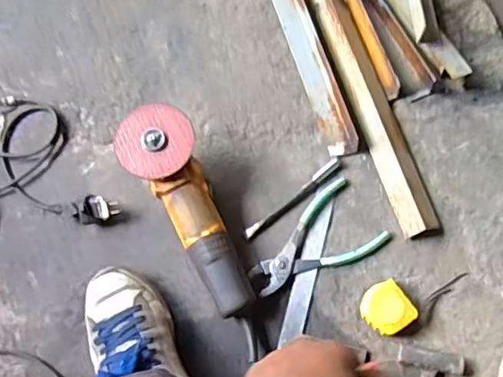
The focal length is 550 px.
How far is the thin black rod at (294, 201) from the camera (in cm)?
77.2
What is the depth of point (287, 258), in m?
0.746
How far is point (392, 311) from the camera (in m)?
0.700
